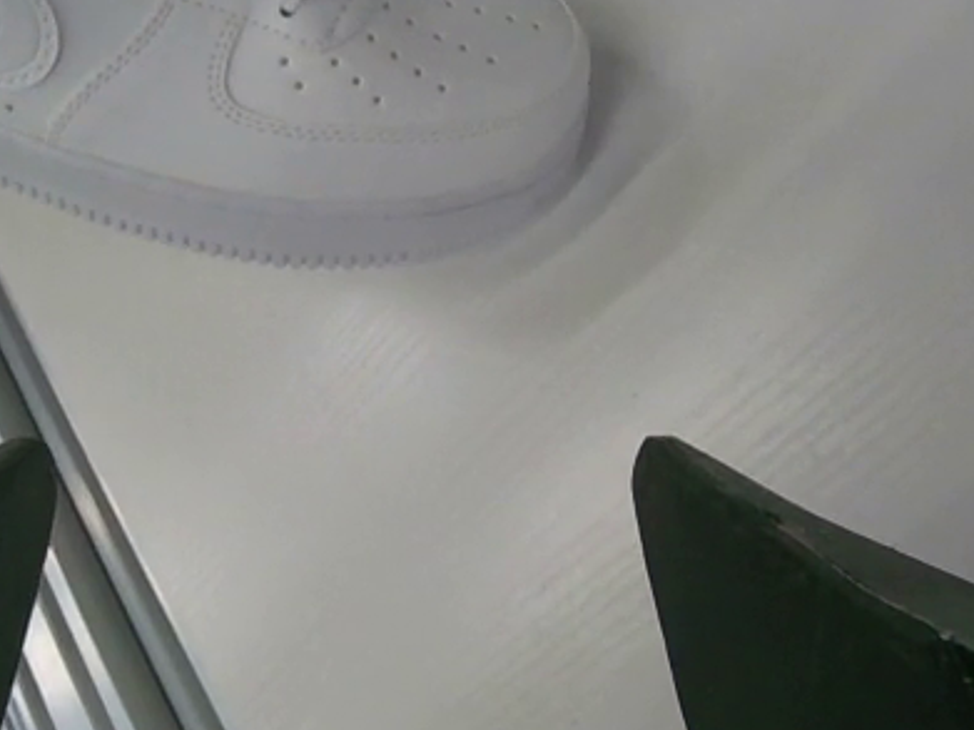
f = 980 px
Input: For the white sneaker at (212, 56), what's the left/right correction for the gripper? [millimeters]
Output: 34 millimetres left, approximately.
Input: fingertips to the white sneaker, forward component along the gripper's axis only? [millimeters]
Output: 129 millimetres in the pointing direction.
